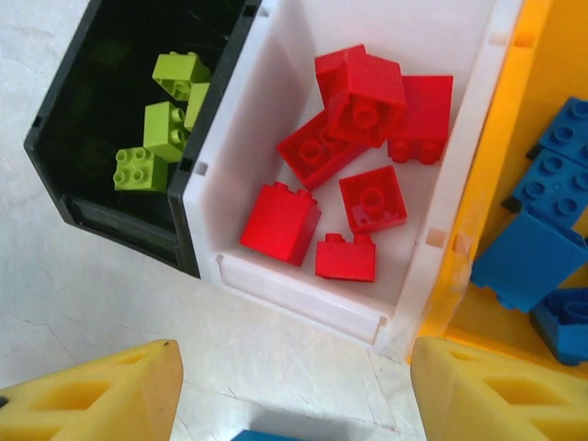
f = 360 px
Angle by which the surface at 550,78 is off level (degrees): 90 degrees
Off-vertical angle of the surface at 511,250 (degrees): 62 degrees
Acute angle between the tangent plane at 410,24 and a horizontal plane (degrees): 85 degrees
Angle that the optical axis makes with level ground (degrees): 70 degrees
